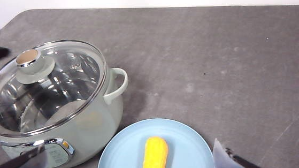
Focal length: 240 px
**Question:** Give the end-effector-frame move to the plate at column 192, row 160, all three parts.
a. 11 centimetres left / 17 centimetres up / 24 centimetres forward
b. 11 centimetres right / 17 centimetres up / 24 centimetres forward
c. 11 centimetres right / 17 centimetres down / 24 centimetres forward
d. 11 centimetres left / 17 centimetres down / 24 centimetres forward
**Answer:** c.

